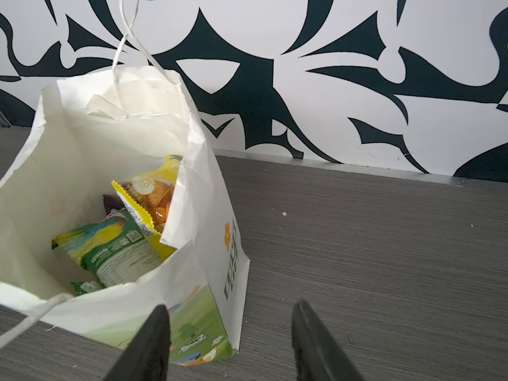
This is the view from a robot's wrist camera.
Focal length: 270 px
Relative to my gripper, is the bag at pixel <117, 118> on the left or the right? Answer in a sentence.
In this image, the bag at pixel <117, 118> sits on the gripper's left.

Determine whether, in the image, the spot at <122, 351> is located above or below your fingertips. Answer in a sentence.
In the image, the spot at <122, 351> is below the fingertips.

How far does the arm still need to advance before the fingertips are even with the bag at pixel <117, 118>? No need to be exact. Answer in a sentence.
The along-axis distance from the fingertips to the bag at pixel <117, 118> works out to 24cm.

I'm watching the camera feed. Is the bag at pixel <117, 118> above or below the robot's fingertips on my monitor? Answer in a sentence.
The bag at pixel <117, 118> appears above the robot's fingertips in the image.

